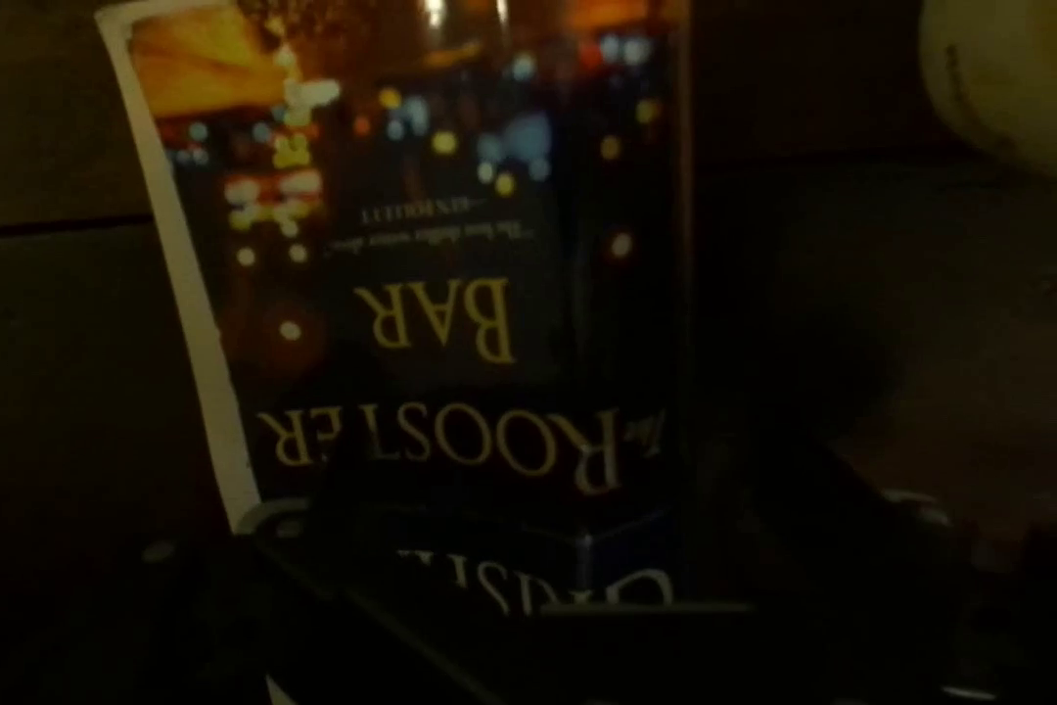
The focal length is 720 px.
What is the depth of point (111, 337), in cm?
19.9
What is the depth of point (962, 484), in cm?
15.6
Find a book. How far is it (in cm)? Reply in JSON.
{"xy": [415, 160], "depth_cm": 13.0}
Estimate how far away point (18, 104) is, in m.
0.184
